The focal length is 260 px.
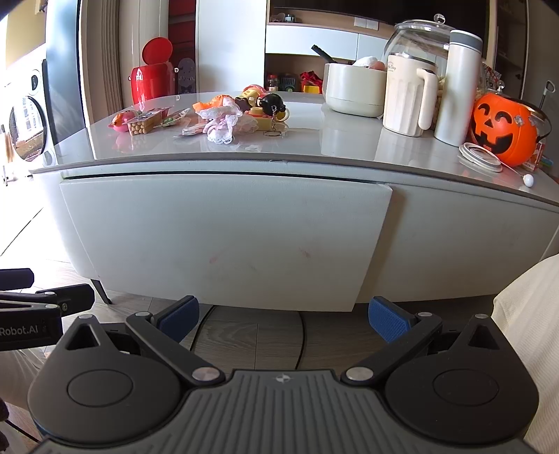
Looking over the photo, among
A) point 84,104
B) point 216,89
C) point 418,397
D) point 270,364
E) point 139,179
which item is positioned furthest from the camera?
point 216,89

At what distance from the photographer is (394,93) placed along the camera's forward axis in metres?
0.335

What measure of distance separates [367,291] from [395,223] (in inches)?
4.74

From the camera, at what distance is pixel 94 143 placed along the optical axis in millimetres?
312

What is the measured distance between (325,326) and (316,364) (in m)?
0.092

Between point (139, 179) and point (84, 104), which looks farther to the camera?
point (84, 104)

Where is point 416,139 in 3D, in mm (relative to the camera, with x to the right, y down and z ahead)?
(215, -156, 355)

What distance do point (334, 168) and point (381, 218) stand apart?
0.260 ft

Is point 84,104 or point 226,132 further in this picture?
point 84,104

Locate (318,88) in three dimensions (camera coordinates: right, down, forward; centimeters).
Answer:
(23.0, -92.7, 142.8)

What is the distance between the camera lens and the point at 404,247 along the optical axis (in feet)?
1.047

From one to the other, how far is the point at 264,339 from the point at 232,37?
5.083 ft

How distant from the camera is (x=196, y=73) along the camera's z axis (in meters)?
1.326

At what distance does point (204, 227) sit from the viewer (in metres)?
0.297

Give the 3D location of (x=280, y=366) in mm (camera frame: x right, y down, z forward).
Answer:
(-2, 245, 456)

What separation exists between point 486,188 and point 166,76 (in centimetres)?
143.7

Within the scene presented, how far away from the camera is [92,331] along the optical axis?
6.5cm

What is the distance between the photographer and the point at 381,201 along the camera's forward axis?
0.269 m

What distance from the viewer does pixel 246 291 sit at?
362 millimetres

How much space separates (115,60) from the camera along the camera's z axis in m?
1.069

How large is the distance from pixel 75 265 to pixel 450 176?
0.595m

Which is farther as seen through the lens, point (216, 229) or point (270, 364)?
point (270, 364)

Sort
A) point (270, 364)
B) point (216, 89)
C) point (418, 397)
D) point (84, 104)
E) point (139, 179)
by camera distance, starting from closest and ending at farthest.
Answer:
point (418, 397), point (139, 179), point (270, 364), point (84, 104), point (216, 89)
